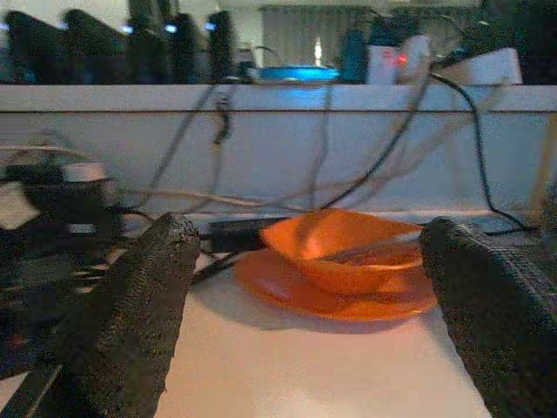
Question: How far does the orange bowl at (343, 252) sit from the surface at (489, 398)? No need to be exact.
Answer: Around 35 cm, point to point.

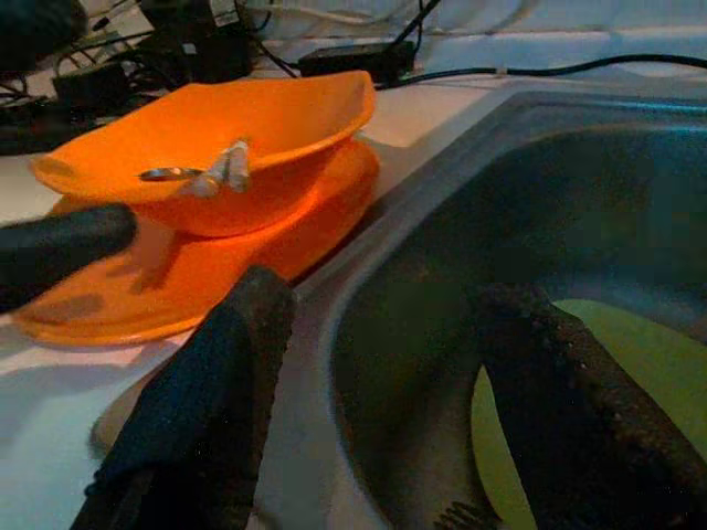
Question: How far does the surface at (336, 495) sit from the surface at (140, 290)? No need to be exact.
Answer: Around 15 cm, point to point.

